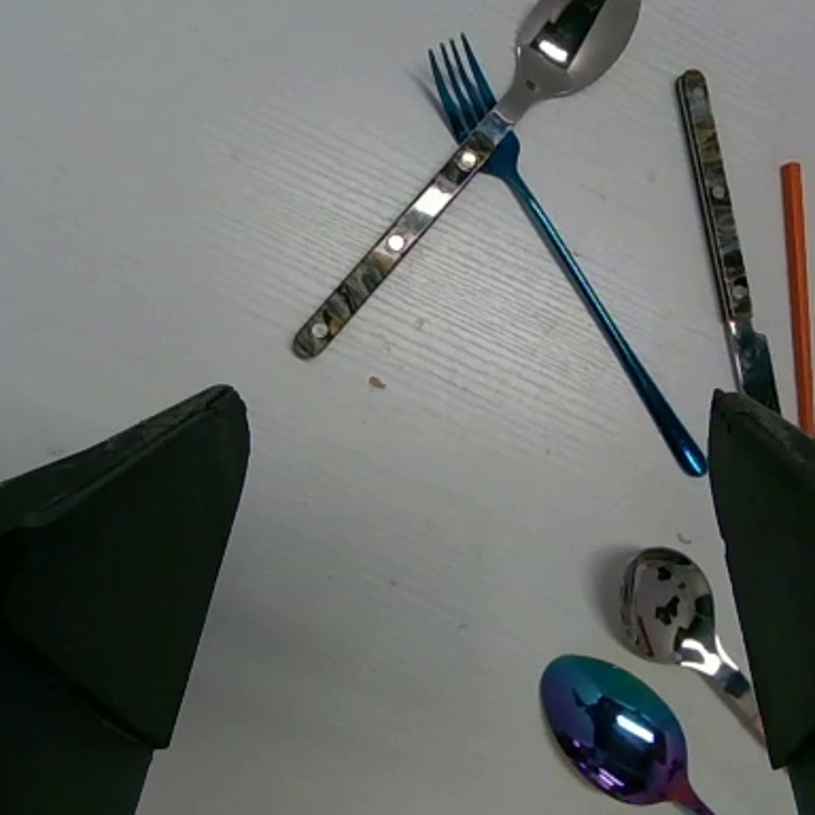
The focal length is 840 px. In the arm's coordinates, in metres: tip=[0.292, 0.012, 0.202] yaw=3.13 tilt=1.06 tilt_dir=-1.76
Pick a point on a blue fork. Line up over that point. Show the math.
Blue fork: pixel (574, 285)
Spot straight below the gripper: (353, 422)
Gap right in the image: about 0.093 m
Gap up in the image: about 0.060 m
Image right, in the arm's axes = (cos(yaw), sin(yaw)) = (cos(3.13), sin(3.13)) = (-1.000, 0.012)
Image up, in the arm's axes = (-sin(yaw), cos(yaw)) = (-0.012, -1.000)
Move = gap right * image right + gap up * image up = 0.093 * (-1.000, 0.012) + 0.060 * (-0.012, -1.000) = (-0.094, -0.059) m
New position = tip + move = (0.292, 0.012) + (-0.094, -0.059) = (0.198, -0.047) m
Length of the move = sqrt((-0.094)^2 + (-0.059)^2) = 0.111 m
Lined up before the move (within 0.02 m)? 0.111 >= 0.02, so no
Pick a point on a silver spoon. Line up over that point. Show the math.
Silver spoon: pixel (476, 147)
Spot straight below the gripper: (353, 422)
Gap right in the image: about 0.047 m
Gap up in the image: about 0.114 m
Image right, in the arm's axes = (cos(yaw), sin(yaw)) = (cos(3.13), sin(3.13)) = (-1.000, 0.012)
Image up, in the arm's axes = (-sin(yaw), cos(yaw)) = (-0.012, -1.000)
Move = gap right * image right + gap up * image up = 0.047 * (-1.000, 0.012) + 0.114 * (-0.012, -1.000) = (-0.048, -0.113) m
New position = tip + move = (0.292, 0.012) + (-0.048, -0.113) = (0.244, -0.101) m
Length of the move = sqrt((-0.048)^2 + (-0.113)^2) = 0.123 m
Lined up before the move (within 0.02 m)? 0.123 >= 0.02, so no
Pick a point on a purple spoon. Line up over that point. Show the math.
Purple spoon: pixel (610, 731)
Spot straight below the gripper: (353, 422)
Gap right in the image: about 0.104 m
Gap up in the image: about -0.123 m
Image right, in the arm's axes = (cos(yaw), sin(yaw)) = (cos(3.13), sin(3.13)) = (-1.000, 0.012)
Image up, in the arm's axes = (-sin(yaw), cos(yaw)) = (-0.012, -1.000)
Move = gap right * image right + gap up * image up = 0.104 * (-1.000, 0.012) + (-0.123) * (-0.012, -1.000) = (-0.103, 0.124) m
New position = tip + move = (0.292, 0.012) + (-0.103, 0.124) = (0.189, 0.136) m
Length of the move = sqrt((-0.103)^2 + 0.124^2) = 0.161 m
Lined up before the move (within 0.02 m)? 0.161 >= 0.02, so no
